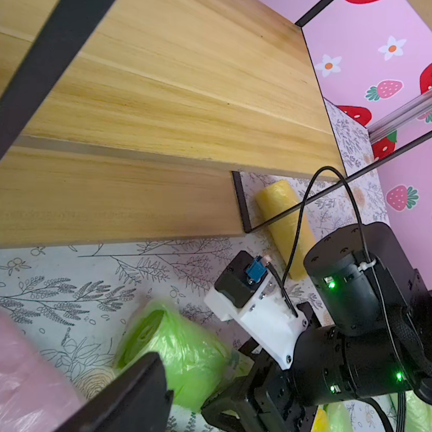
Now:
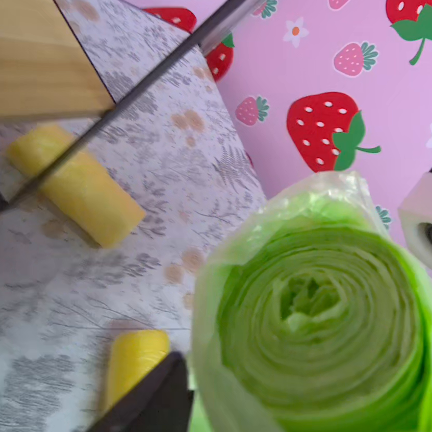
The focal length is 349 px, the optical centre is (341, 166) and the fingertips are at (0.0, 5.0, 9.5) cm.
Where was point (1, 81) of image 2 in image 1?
[299, 151]
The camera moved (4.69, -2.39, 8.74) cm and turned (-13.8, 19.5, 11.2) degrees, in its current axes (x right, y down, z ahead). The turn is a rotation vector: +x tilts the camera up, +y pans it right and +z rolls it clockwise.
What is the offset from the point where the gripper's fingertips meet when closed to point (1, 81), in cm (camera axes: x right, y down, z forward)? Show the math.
In image 1: (299, 151)
Lens distortion: small
Corrected for the turn = (299, 151) rotated by (13.8, -19.5, -11.2) degrees = (152, 80)
Shift in x = 152 - 1 = 151 px
Pixels from centre = 152 - 341 = -189 px
Depth = (focal length × move right - pixels from centre × move ahead) / shift = (349 × 4.69 - (-189) × 8.74) / 151 = (1636.81 - (-1651.86)) / 151 = 3288.67 / 151 = 21.8 cm
Right of the camera ≈ -21.2 cm
Down from the camera ≈ -5.0 cm
Offset = (right, down, depth) - fingertips = (-21.2, -5.0, 21.8) - (0.0, 5.0, 9.5) = (-21.2, -10.0, 12.3) cm
Between the fingers? no
